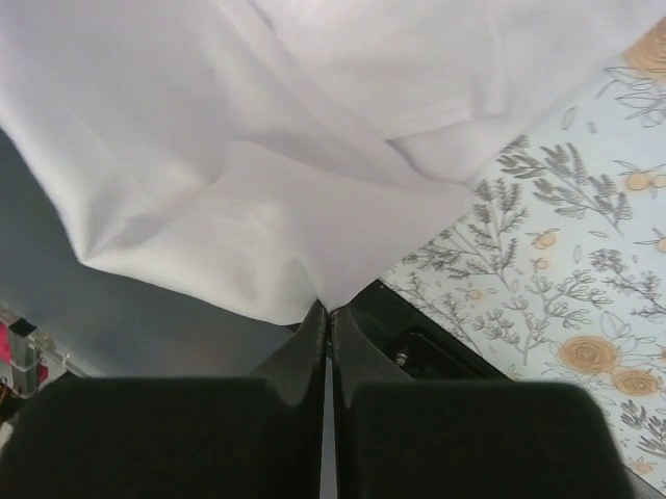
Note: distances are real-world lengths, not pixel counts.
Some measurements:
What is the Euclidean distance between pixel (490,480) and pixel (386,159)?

~24.1 cm

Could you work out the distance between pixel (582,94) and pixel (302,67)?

~16.2 cm

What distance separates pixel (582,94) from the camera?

~22.1 cm

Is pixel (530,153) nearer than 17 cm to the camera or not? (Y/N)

N

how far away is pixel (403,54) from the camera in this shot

~24.1 cm

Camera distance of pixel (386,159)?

~25.7 cm

